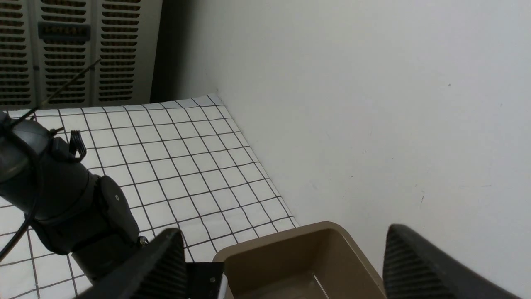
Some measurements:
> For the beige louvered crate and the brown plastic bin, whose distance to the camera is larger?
beige louvered crate
